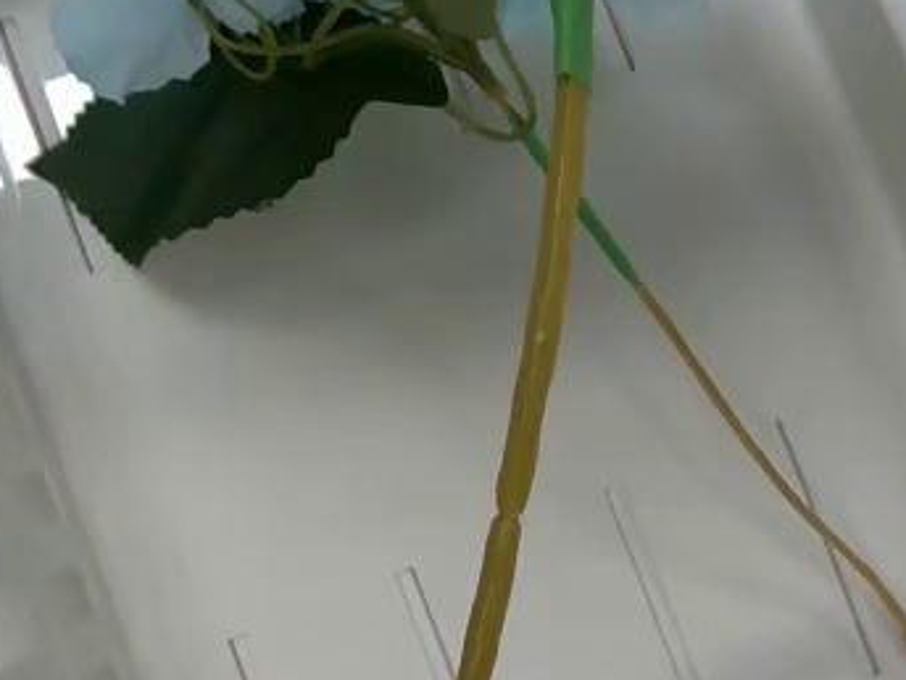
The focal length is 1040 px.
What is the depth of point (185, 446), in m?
0.28
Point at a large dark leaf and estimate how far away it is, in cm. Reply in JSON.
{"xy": [148, 170], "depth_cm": 26.6}
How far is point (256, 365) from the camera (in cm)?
28.1
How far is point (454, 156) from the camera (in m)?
0.29
